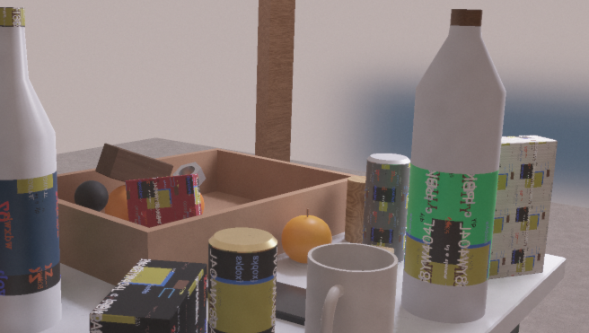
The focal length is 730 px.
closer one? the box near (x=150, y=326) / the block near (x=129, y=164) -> The box.
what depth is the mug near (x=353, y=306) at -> 61.7 cm.
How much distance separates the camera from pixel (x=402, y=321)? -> 74.4 cm.
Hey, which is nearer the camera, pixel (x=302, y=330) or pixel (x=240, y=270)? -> Pixel (x=240, y=270).
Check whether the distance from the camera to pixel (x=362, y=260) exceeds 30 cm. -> Yep.
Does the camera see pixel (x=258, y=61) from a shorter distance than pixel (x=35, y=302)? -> Nope.
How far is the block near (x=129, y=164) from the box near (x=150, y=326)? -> 46.5 cm.
